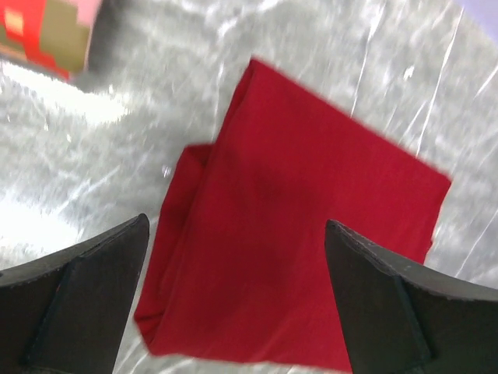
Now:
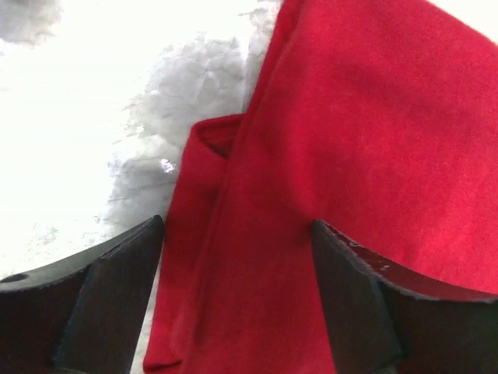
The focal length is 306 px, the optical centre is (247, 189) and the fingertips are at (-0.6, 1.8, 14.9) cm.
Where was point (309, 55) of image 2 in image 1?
[250, 113]
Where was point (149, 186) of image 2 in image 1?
[152, 184]
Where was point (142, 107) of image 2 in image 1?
[153, 135]
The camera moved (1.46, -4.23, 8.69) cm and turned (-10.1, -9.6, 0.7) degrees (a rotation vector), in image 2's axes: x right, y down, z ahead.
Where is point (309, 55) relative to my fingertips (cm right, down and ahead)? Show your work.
In image 1: (250, 113)
Lens distortion: small
With the camera's turn undone = (250, 113) rotated by (10.1, 9.6, -0.7) degrees = (302, 50)
Shift in x = 302 - 309 = -7 px, too small to triangulate
Estimated depth ≈ 13.4 cm
Right of the camera = (x - centre x) · depth / focal length = (309 - 247) · 13.4 / 306 = 2.7 cm
Down from the camera = (y - centre y) · depth / focal length = (55 - 189) · 13.4 / 306 = -5.9 cm
From the fingertips = (right, down, depth) - fingertips = (2.7, -5.9, 13.4) - (-0.6, 1.8, 14.9) = (3.3, -7.7, -1.5) cm
Between the fingers? no
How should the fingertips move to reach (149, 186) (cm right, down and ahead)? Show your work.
In image 1: (152, 184)
Lens distortion: small
With the camera's turn undone = (152, 184) rotated by (10.1, 9.6, -0.7) degrees = (204, 131)
Shift in x = 204 - 149 = 55 px
Pixels from centre = 204 - 247 = -43 px
Depth = (focal length · move right - pixels from centre · move ahead) / shift = (306 · 1.46 - (-43) · 8.69) / 55 = (446.76 - (-373.67)) / 55 = 820.43 / 55 = 14.9 cm
Right of the camera = (x - centre x) · depth / focal length = (149 - 247) · 14.9 / 306 = -4.8 cm
Down from the camera = (y - centre y) · depth / focal length = (186 - 189) · 14.9 / 306 = -0.1 cm
From the fingertips = (right, down, depth) - fingertips = (-4.8, -0.1, 14.9) - (-0.6, 1.8, 14.9) = (-4.2, -1.9, 0.0) cm
Between the fingers? maybe
